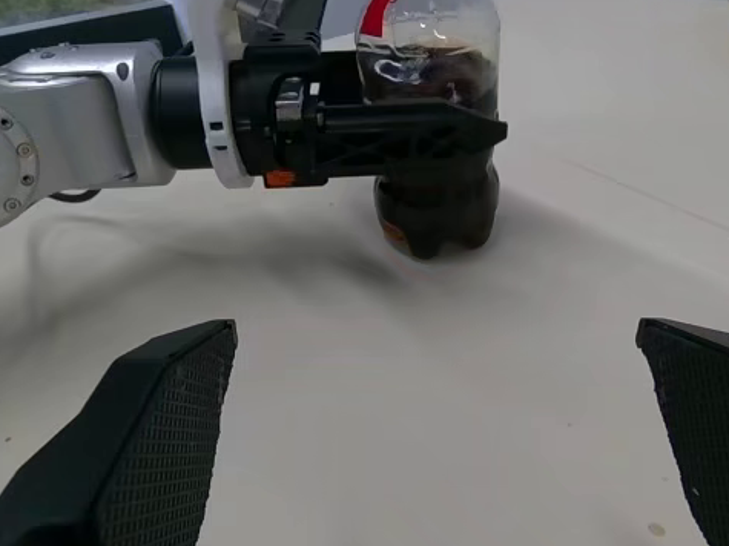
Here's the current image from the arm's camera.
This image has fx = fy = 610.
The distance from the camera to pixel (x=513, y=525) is 17 cm.
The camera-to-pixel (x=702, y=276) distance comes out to 25 cm.
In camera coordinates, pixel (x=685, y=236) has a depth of 28 cm.
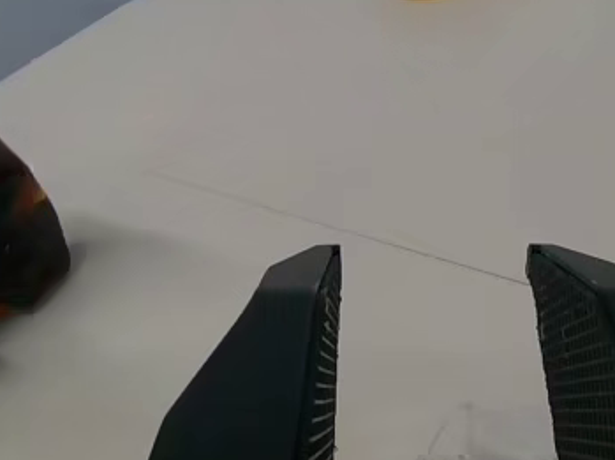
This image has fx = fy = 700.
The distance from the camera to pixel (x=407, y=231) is 33 cm.
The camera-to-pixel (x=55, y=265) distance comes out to 38 cm.
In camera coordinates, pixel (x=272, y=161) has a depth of 42 cm.
